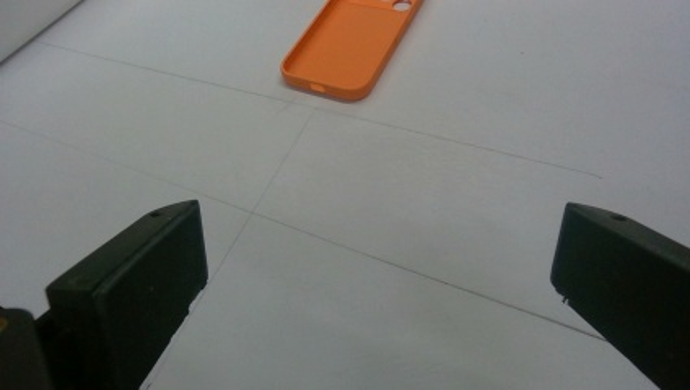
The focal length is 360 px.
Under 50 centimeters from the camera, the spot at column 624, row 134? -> yep
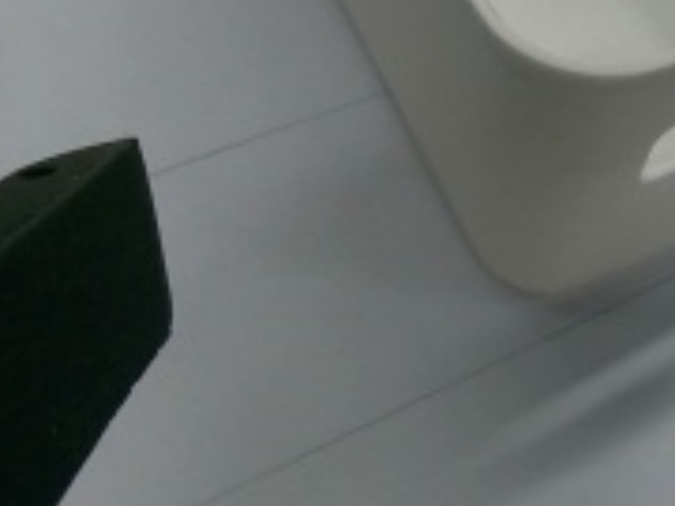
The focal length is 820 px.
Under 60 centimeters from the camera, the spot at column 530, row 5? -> yep
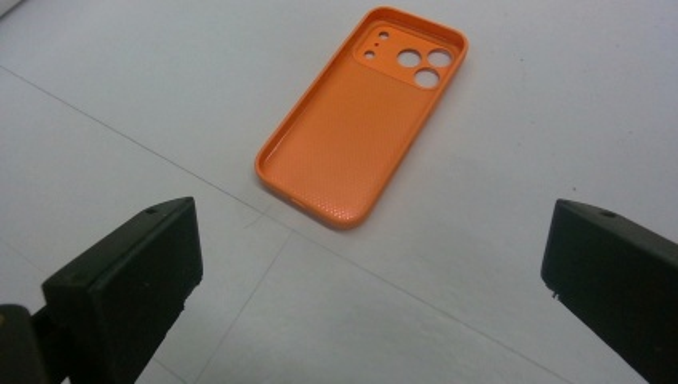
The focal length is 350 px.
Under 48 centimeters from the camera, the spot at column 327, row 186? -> yep
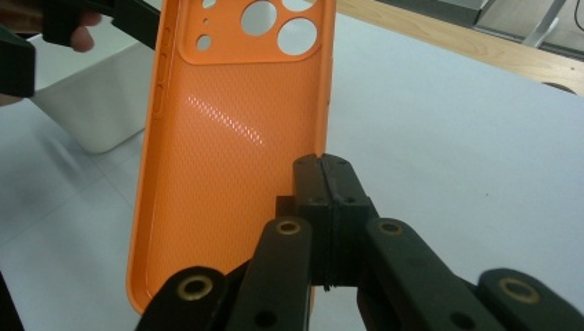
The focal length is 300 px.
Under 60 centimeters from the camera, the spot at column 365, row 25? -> yep
